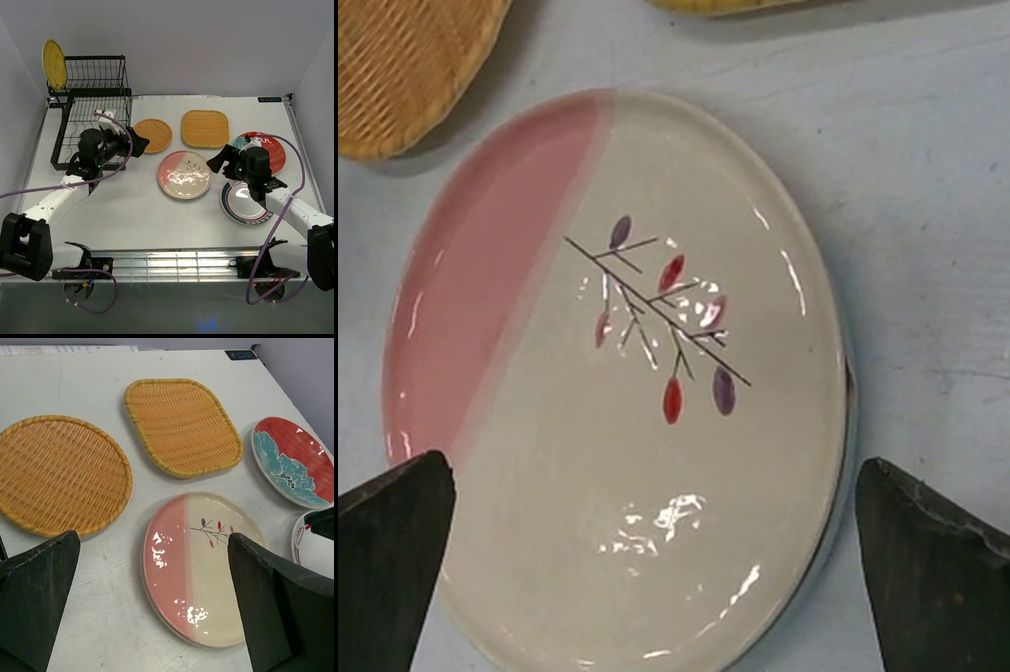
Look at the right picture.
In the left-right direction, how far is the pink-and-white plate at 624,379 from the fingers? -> From here, 1.5 centimeters to the left.
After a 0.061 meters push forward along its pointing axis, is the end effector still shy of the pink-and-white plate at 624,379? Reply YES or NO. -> YES
